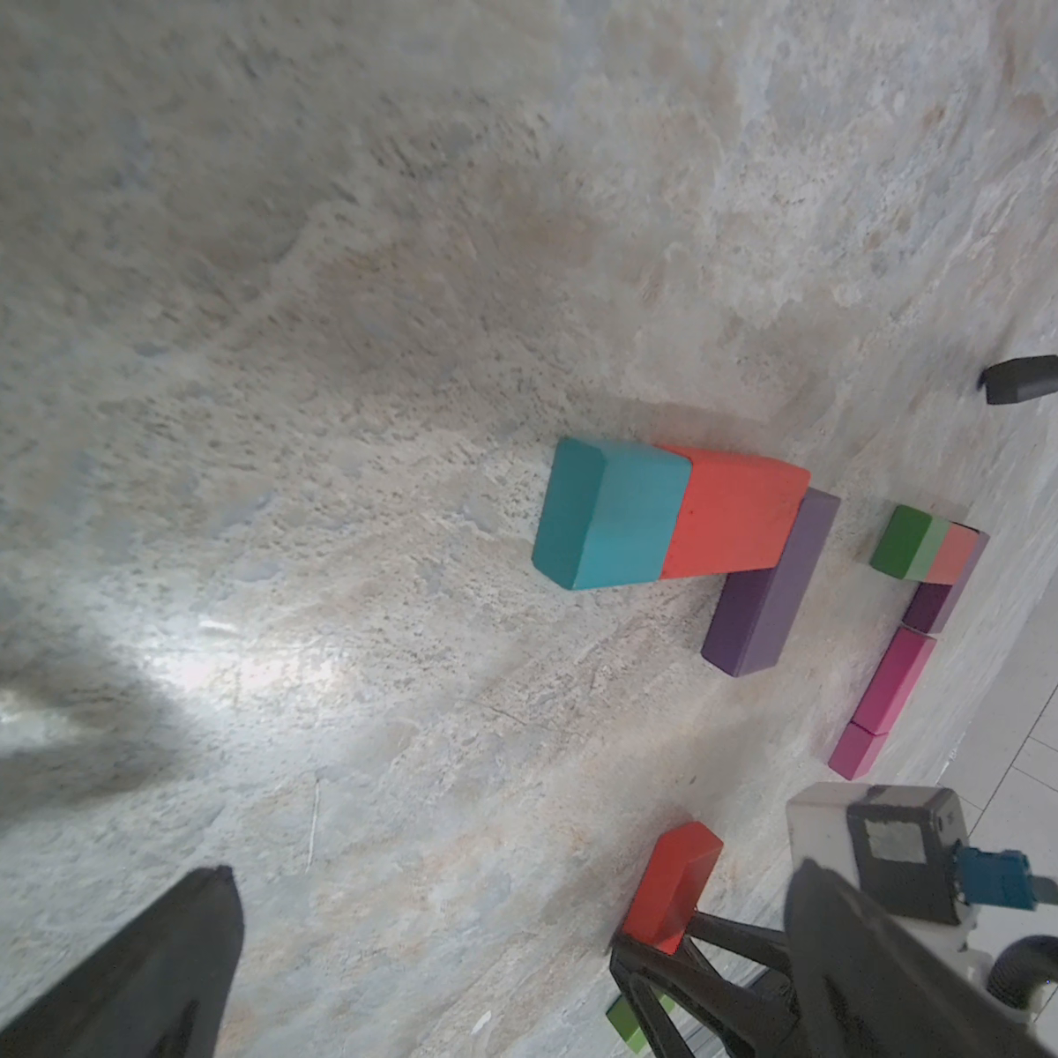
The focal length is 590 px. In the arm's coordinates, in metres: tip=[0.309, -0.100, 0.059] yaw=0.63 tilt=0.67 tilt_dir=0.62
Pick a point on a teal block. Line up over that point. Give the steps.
Teal block: at (608, 512)
Where the gripper would land: (382, 721)
Gap right in the picture ≈ 0.048 m
Gap up in the picture ≈ 0.038 m
Picture right, in the arm's axes = (cos(yaw), sin(yaw)) = (cos(0.63), sin(0.63)) = (0.808, 0.589)
Picture up, in the arm's axes = (-sin(yaw), cos(yaw)) = (-0.589, 0.808)
Move = gap right × picture right + gap up × picture up = 0.048 × (0.808, 0.589) + 0.038 × (-0.589, 0.808) = (0.016, 0.059) m
New position = tip + move = (0.309, -0.100) + (0.016, 0.059) = (0.325, -0.041) m
Distance to move = √(0.016² + 0.059²) = 0.061 m
Already lined up (within 0.02 m)? 0.061 ≥ 0.02, so no
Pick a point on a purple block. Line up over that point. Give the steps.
Purple block: at (774, 596)
Where the gripper would land: (382, 721)
Gap right in the picture ≈ 0.127 m
Gap up in the picture ≈ -0.009 m (measured parallel to the ground, though from here the point appears above the landing spot)
Picture right, in the arm's axes = (cos(yaw), sin(yaw)) = (cos(0.63), sin(0.63)) = (0.808, 0.589)
Picture up, in the arm's axes = (-sin(yaw), cos(yaw)) = (-0.589, 0.808)
Move = gap right × picture right + gap up × picture up = 0.127 × (0.808, 0.589) + (-0.009) × (-0.589, 0.808) = (0.108, 0.068) m
New position = tip + move = (0.309, -0.100) + (0.108, 0.068) = (0.417, -0.032) m
Distance to move = √(0.108² + 0.068²) = 0.128 m
Already lined up (within 0.02 m)? 0.128 ≥ 0.02, so no
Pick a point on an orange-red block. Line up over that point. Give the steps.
Orange-red block: at (736, 518)
Where the gripper would land: (382, 721)
Gap right in the picture ≈ 0.096 m
Gap up in the picture ≈ 0.024 m
Picture right, in the arm's axes = (cos(yaw), sin(yaw)) = (cos(0.63), sin(0.63)) = (0.808, 0.589)
Picture up, in the arm's axes = (-sin(yaw), cos(yaw)) = (-0.589, 0.808)
Move = gap right × picture right + gap up × picture up = 0.096 × (0.808, 0.589) + 0.024 × (-0.589, 0.808) = (0.063, 0.076) m
New position = tip + move = (0.309, -0.100) + (0.063, 0.076) = (0.372, -0.024) m
Distance to move = √(0.063² + 0.076²) = 0.099 m
Already lined up (within 0.02 m)? 0.099 ≥ 0.02, so no
